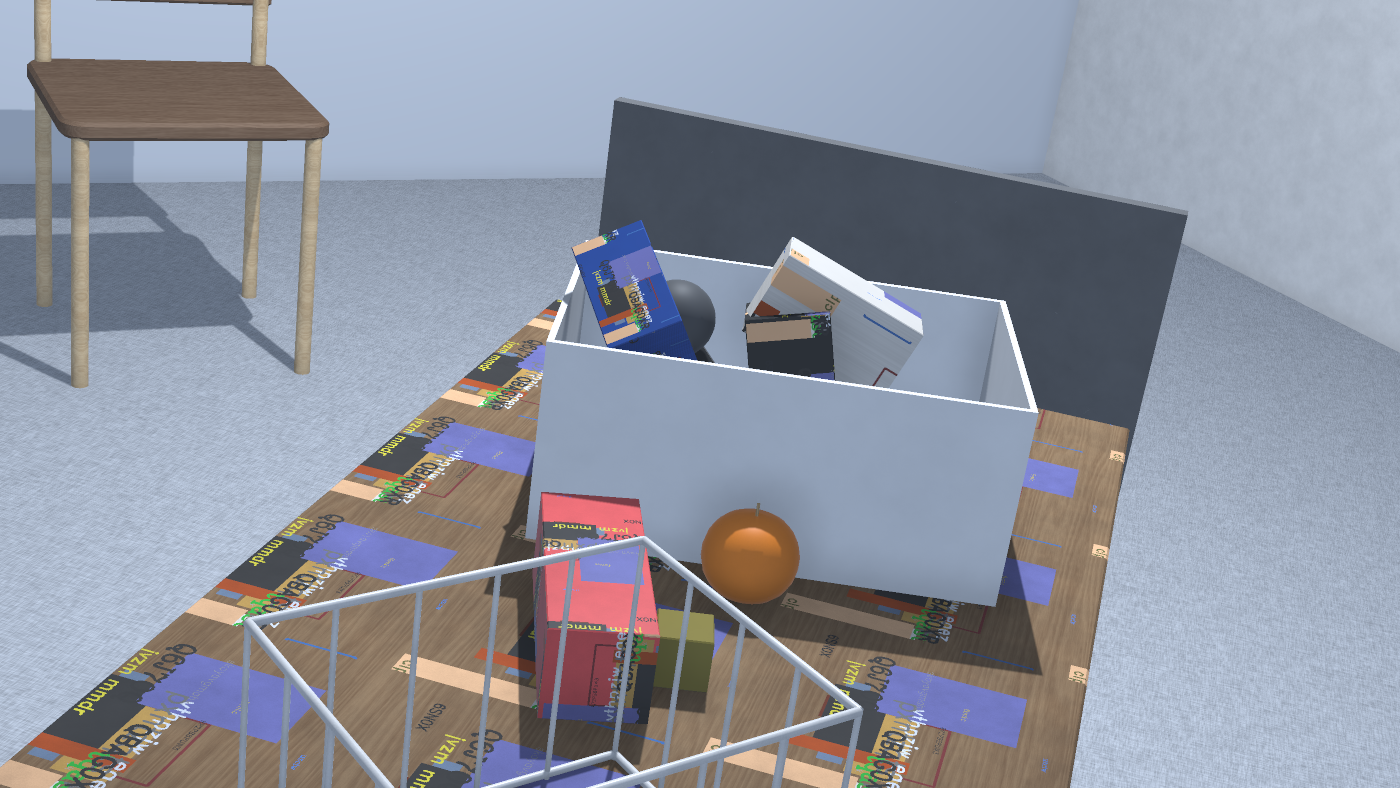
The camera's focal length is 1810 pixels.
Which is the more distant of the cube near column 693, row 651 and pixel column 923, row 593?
pixel column 923, row 593
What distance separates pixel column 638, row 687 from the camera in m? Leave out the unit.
1.21
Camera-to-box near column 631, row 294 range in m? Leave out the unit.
1.43
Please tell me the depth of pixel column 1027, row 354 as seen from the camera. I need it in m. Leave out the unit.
2.02
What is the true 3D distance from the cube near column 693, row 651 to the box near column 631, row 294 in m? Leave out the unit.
0.31
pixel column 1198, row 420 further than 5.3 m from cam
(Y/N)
N
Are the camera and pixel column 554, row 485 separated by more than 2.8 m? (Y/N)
N
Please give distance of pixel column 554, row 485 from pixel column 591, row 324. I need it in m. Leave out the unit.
0.26
